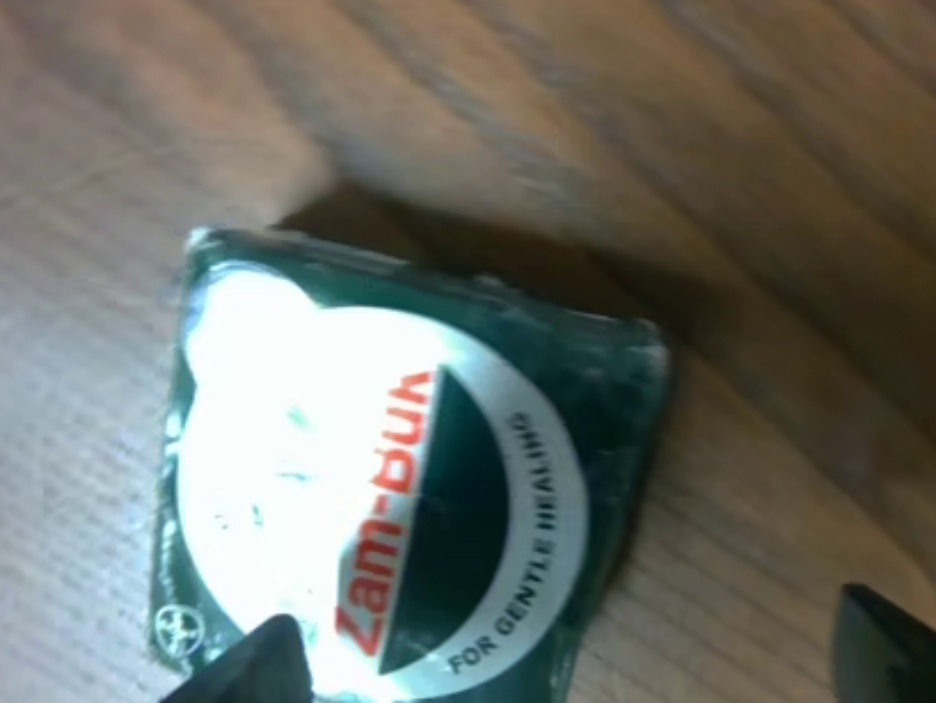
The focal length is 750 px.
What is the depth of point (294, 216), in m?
0.114
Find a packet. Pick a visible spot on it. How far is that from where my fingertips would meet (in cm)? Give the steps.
Where the fingertips would meet: pixel (547, 666), depth ~ 9.5 cm
Packet: pixel (410, 422), depth ~ 9.5 cm
Ahead = object depth - fingertip depth = 9.5 - 9.5 = 0.0 cm
Right of the fingertips ~ -1.7 cm
Down from the fingertips ~ -3.1 cm
Straight-line distance = sqrt(ahead**2 + right**2 + down**2) = sqrt(0.0**2 + (-1.7)**2 + (-3.1)**2) = 3.5 cm
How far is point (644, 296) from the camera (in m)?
0.113
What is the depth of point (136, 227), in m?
0.116
